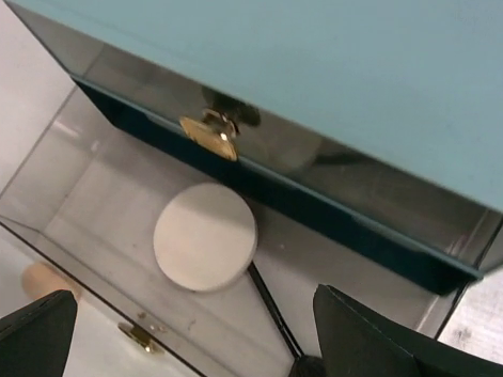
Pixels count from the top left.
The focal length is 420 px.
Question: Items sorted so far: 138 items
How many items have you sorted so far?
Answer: I have sorted 138 items so far.

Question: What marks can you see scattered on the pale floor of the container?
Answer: Small dark specks.

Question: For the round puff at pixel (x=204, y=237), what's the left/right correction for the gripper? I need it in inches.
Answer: Looks like 0.1 inches right.

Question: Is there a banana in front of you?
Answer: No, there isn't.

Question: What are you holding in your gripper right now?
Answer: Nothing.

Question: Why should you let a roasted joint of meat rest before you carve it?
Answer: Resting helps the meat keep its juices when it is cut.

